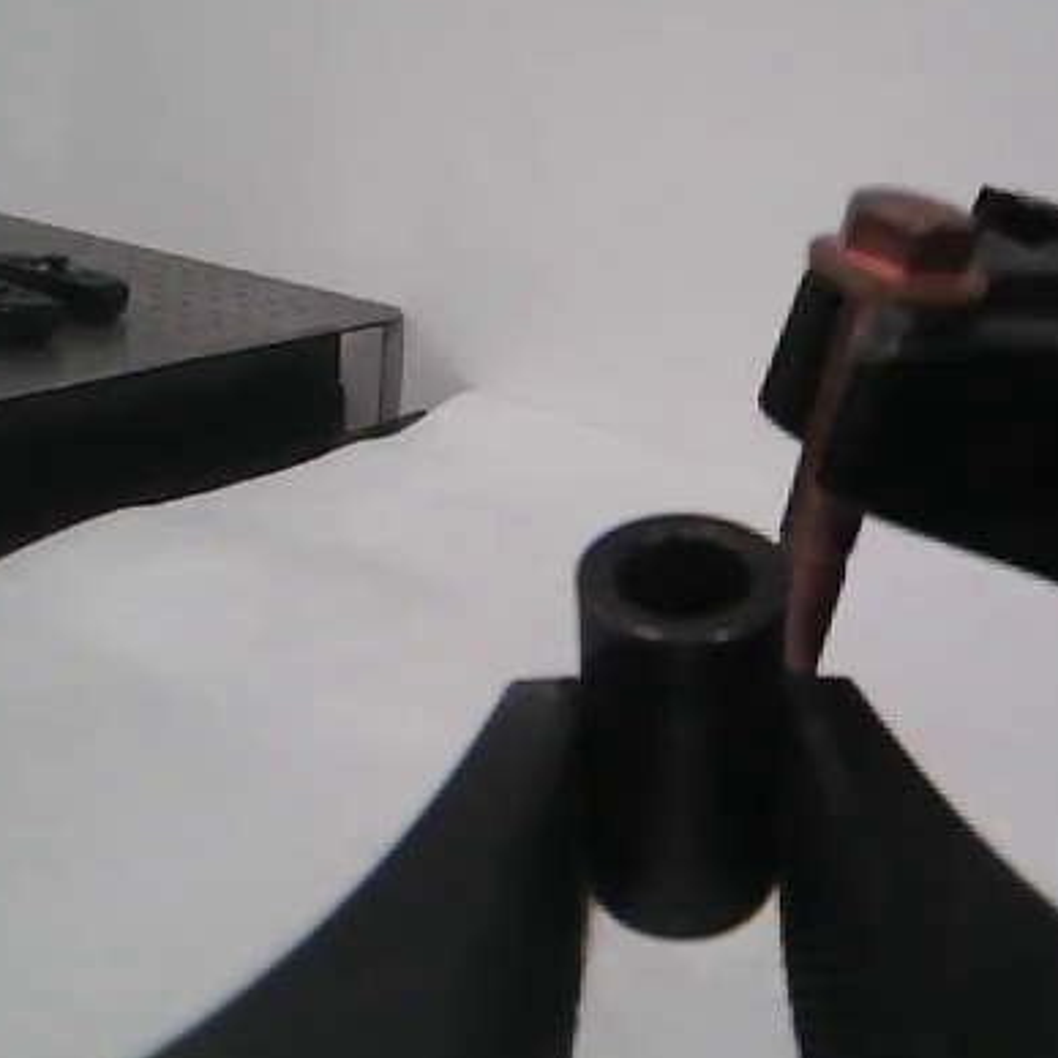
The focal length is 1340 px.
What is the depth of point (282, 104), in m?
0.86
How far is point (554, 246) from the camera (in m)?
0.80
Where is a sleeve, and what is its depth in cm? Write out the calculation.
Position in the image: (677, 729)
Opposite edges: (681, 514), (681, 939)
Apparent size = 939 - 514 = 425 px
True size ≈ 3.5 cm
Distance from the camera = focal length × true size / apparent size = 1340 × 3.5 / 425 = 11.0 cm
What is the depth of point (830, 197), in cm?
71.9
